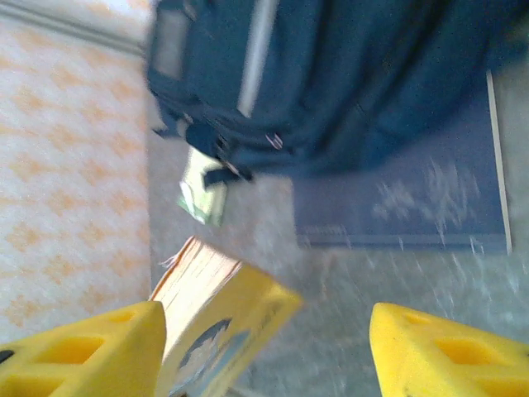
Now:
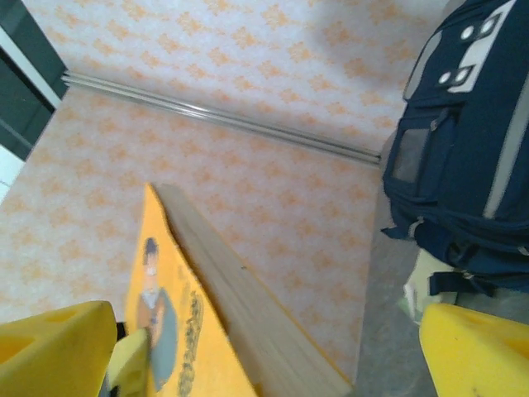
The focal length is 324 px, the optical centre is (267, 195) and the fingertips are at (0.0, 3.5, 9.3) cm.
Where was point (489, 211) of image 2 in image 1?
[244, 107]
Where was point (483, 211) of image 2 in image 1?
[237, 105]
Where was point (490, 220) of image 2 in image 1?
[244, 115]
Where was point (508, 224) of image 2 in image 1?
[261, 119]
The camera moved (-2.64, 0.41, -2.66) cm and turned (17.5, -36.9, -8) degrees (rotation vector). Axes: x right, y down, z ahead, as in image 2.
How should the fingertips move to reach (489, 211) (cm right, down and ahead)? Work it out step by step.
Match in image 1: (244, 107)
Lens distortion: small
Without the rotation = (244, 107) rotated by (-17.5, 36.9, 8) degrees = (482, 219)
Disparity in y = 219 − 211 = 8 px, too small to triangulate
Depth by eye ≈ 27.1 cm
Right of the camera ≈ 18.8 cm
Down from the camera ≈ 1.3 cm
From the fingertips = (right, down, depth) − fingertips = (18.8, 1.3, 27.1) − (0.0, 3.5, 9.3) = (18.8, -2.2, 17.8) cm
Would the fingertips close on that exact spot? no
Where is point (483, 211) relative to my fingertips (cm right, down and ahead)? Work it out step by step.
Match in image 1: (237, 105)
Lens distortion: small
Without the rotation = (237, 105) rotated by (-17.5, 36.9, 8) degrees = (472, 216)
Disparity in x = 472 − 483 = -11 px
Pixels from centre = 472 − 267 = 205 px
Depth = (focal length × move right − pixels from centre × move ahead) / disparity = (324 × (-2.64) − 205 × (-2.66)) / (-11) = (-855.36 − (-545.3)) / (-11) = -310.06 / (-11) = 28.2 cm
Right of the camera ≈ 19.0 cm
Down from the camera ≈ 1.4 cm
From the fingertips = (right, down, depth) − fingertips = (19.0, 1.4, 28.2) − (0.0, 3.5, 9.3) = (19.0, -2.1, 18.9) cm
Would the fingertips close on that exact spot? no
